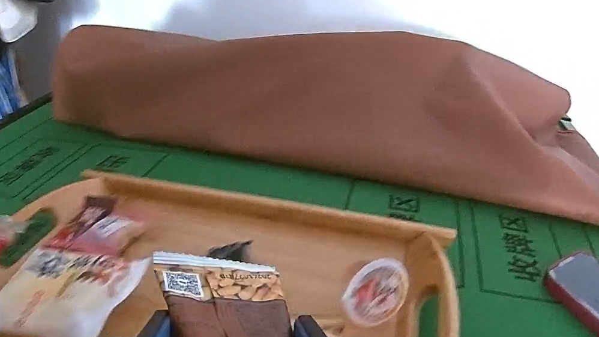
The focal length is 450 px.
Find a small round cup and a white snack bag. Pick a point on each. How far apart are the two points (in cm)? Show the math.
Small round cup: at (376, 292), depth ≈ 29.1 cm
White snack bag: at (66, 292), depth ≈ 29.3 cm
Gap across the image ≈ 21.2 cm
Depth gap = 29.3 - 29.1 = 0.2 cm
Straight-line distance = sqrt(gap across the image^2 + depth gap^2) = sqrt(21.2^2 + 0.2^2) = 21.2 cm
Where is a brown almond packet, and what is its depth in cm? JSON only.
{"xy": [234, 322], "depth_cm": 13.7}
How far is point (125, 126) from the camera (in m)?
0.61
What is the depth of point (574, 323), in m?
0.29
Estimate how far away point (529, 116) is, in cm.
54.1
